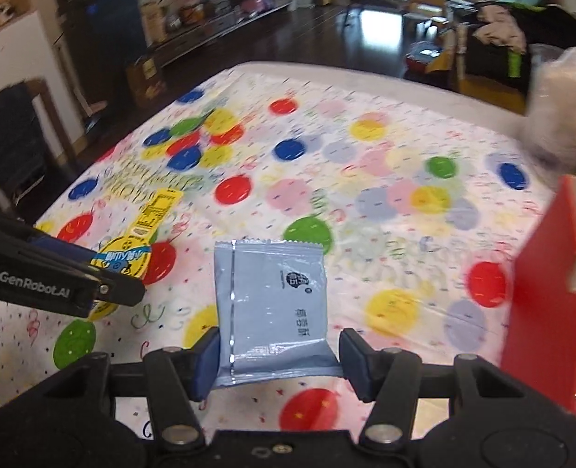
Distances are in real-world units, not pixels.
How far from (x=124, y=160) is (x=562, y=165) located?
0.57 metres

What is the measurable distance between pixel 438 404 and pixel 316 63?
2.65 meters

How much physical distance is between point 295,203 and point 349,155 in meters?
0.10

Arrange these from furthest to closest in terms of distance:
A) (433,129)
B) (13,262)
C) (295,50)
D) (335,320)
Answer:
(295,50), (433,129), (335,320), (13,262)

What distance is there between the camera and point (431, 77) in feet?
6.81

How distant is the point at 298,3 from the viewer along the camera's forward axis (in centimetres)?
382.5

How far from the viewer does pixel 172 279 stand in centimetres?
28.6

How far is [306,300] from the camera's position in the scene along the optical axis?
0.493 feet

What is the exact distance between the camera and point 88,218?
34.9cm

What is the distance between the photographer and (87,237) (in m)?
0.33

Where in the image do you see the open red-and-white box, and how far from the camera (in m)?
(545, 281), 0.189 m

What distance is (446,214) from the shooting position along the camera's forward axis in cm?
32.1

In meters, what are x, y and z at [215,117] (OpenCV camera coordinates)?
(-0.102, -0.168, 0.467)

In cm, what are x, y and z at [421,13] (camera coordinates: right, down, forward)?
(153.9, -257.7, 318.8)

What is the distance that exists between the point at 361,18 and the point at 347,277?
4091mm

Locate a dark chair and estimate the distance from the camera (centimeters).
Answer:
[3, 142], 77.9 centimeters

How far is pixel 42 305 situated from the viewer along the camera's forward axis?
0.11m

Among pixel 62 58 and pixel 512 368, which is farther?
pixel 62 58

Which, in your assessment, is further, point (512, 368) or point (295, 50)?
point (295, 50)

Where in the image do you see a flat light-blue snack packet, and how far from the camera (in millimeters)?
[274, 304], 147 millimeters
